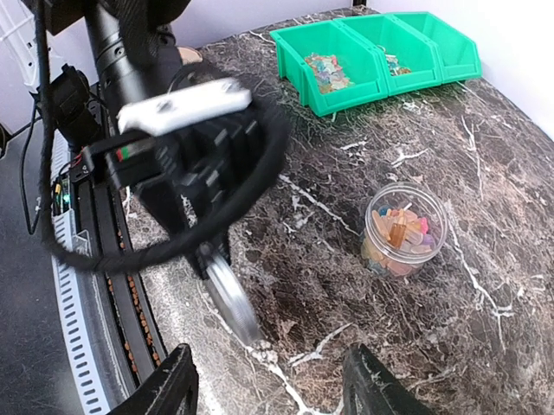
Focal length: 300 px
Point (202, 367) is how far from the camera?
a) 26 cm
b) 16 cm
a)
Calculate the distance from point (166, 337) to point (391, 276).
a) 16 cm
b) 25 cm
b)
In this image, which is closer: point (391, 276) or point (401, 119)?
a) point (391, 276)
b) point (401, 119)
a)
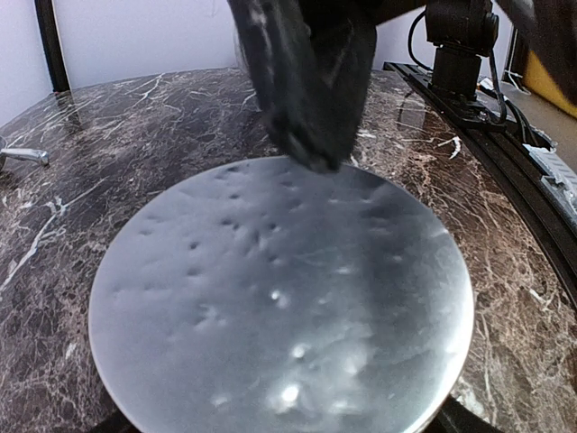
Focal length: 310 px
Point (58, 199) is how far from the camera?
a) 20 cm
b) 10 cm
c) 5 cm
a)
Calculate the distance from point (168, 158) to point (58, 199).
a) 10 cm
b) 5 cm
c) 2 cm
a)
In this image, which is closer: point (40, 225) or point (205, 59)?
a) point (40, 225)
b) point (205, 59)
a)
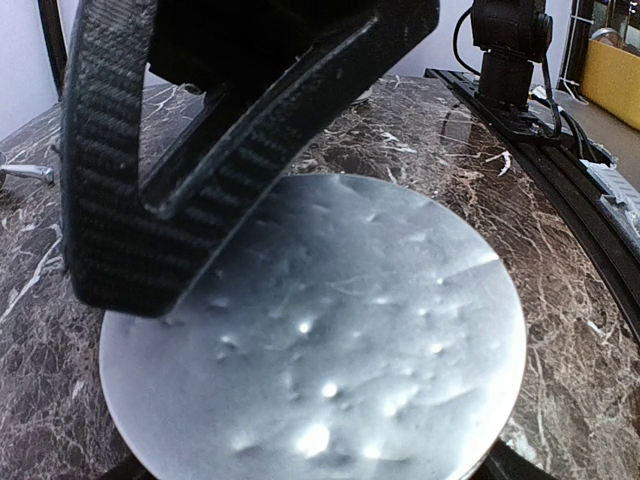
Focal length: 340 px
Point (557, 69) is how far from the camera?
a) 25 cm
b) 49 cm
b)
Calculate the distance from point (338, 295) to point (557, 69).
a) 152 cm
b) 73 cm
b)
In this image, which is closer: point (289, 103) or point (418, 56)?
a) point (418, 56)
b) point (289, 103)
b)
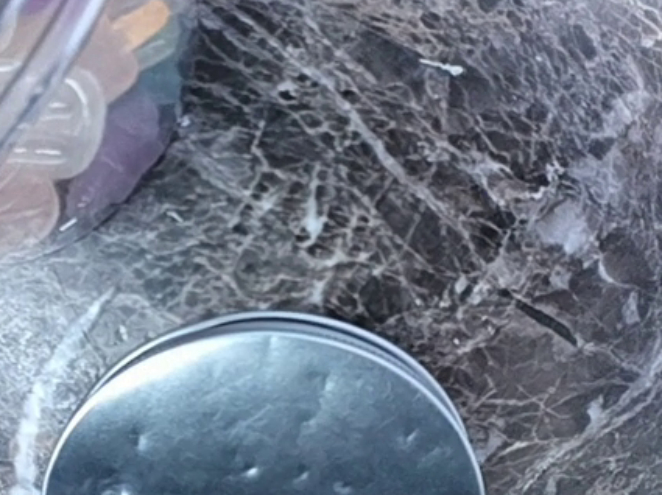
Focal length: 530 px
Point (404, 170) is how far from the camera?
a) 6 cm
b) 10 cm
b)
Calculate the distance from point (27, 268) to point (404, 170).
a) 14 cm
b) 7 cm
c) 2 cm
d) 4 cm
b)
